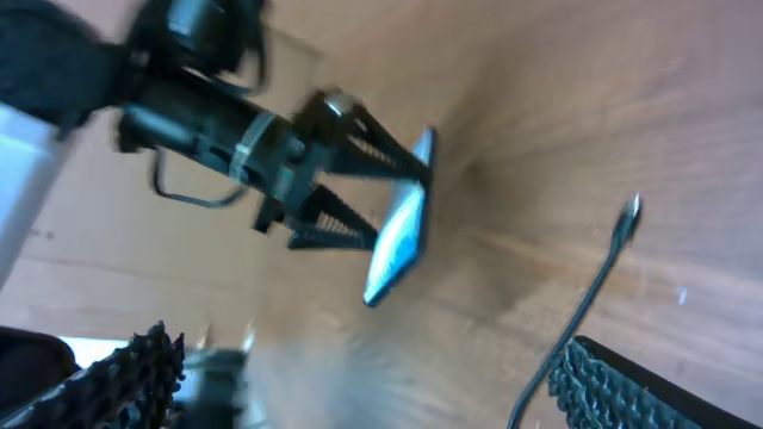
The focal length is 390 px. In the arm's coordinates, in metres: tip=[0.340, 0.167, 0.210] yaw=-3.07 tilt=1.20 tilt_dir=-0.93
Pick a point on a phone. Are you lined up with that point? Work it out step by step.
Phone: pixel (399, 232)
Spot straight below the gripper: (701, 387)
Gap right in the image ~ -0.106 m
Gap up in the image ~ 0.097 m
Image right, in the arm's axes = (cos(yaw), sin(yaw)) = (cos(-3.07), sin(-3.07)) = (-0.997, -0.072)
Image up, in the arm's axes = (-sin(yaw), cos(yaw)) = (0.072, -0.997)
Move = gap right * image right + gap up * image up = -0.106 * (-0.997, -0.072) + 0.097 * (0.072, -0.997) = (0.113, -0.089) m
New position = tip + move = (0.340, 0.167) + (0.113, -0.089) = (0.453, 0.078) m
Distance to move = sqrt(0.113**2 + (-0.089)**2) = 0.144 m
Lined up (within 0.02 m)? 0.144 >= 0.02, so no
